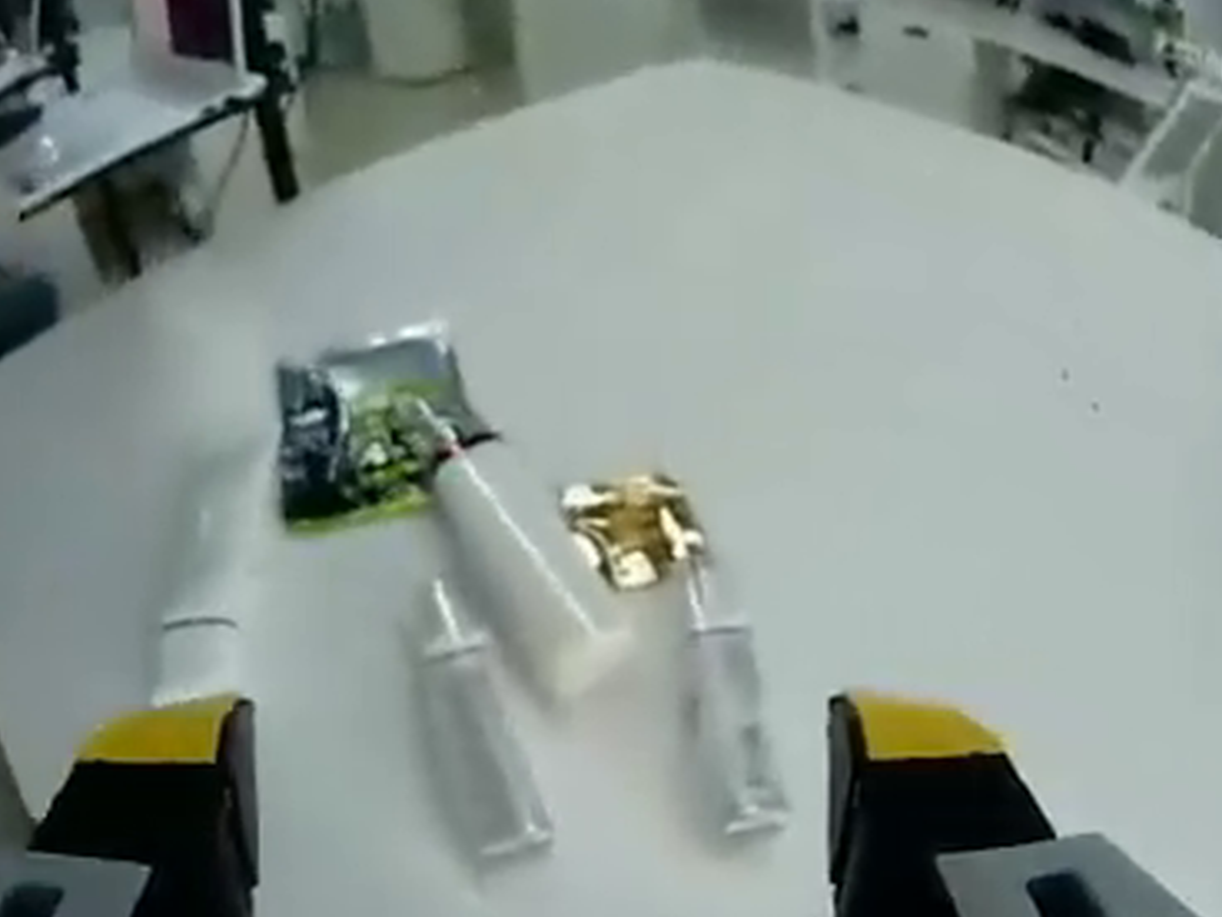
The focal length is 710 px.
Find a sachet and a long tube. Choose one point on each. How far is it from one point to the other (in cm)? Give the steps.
Sachet: pixel (370, 426), depth ≈ 39.8 cm
Long tube: pixel (197, 576), depth ≈ 29.0 cm
Difference across the image ≈ 8.8 cm
Depth difference = 39.8 - 29.0 = 10.8 cm
Distance = √(difference across the image² + depth difference²) = √(8.8² + 10.8²) = 13.9 cm
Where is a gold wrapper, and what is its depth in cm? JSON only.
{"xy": [635, 526], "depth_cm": 33.7}
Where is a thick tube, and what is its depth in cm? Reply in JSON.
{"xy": [526, 553], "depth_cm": 28.2}
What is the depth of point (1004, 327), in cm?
45.3
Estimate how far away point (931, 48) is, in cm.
175.3
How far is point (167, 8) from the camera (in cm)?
61.5
